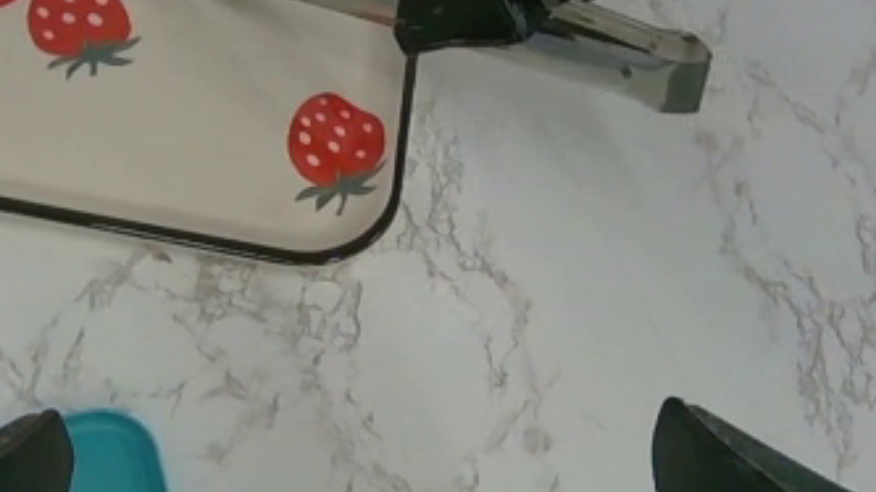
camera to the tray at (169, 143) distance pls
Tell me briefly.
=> 0.459 m, roughly.
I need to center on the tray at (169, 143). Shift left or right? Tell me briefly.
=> Confirmed: left.
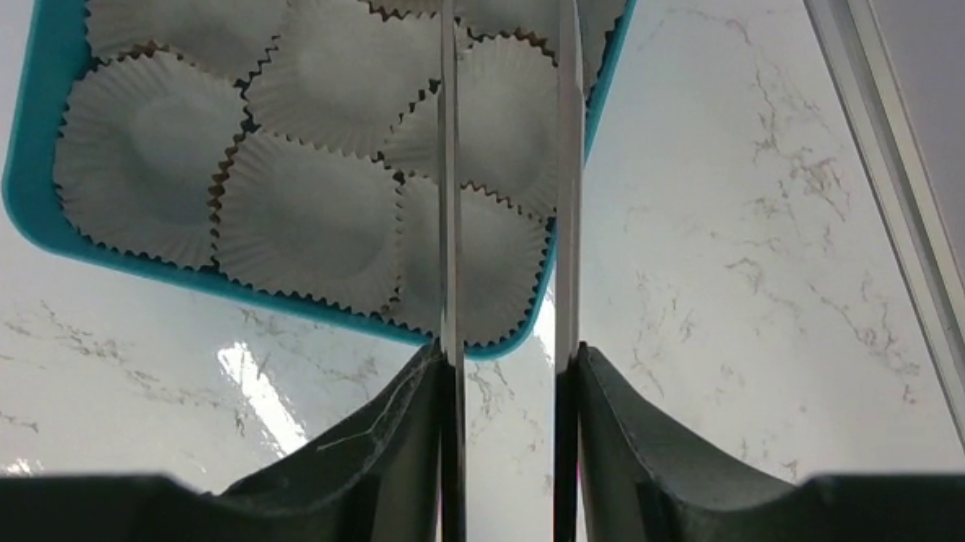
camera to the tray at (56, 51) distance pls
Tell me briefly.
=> 0.210 m, roughly.
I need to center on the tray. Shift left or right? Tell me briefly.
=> Confirmed: left.
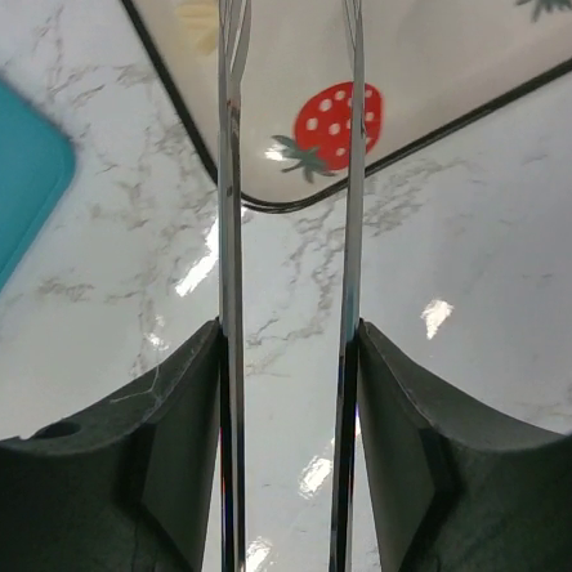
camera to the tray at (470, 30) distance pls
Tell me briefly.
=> 0.254 m, roughly.
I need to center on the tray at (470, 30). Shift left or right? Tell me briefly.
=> Confirmed: right.
